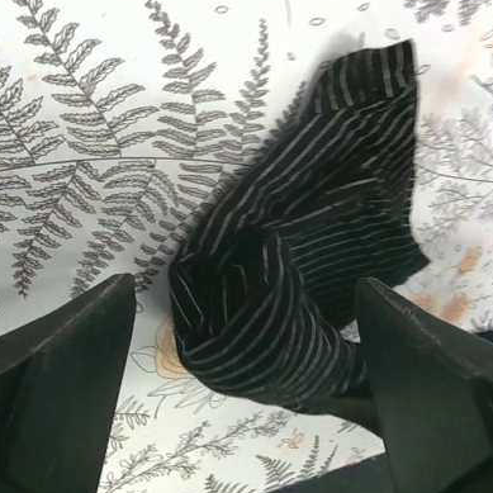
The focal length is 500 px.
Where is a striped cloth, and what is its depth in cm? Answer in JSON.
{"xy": [262, 278], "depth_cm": 16.6}
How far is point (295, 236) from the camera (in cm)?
18.8
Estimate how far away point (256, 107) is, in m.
0.169
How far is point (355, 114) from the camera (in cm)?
17.9
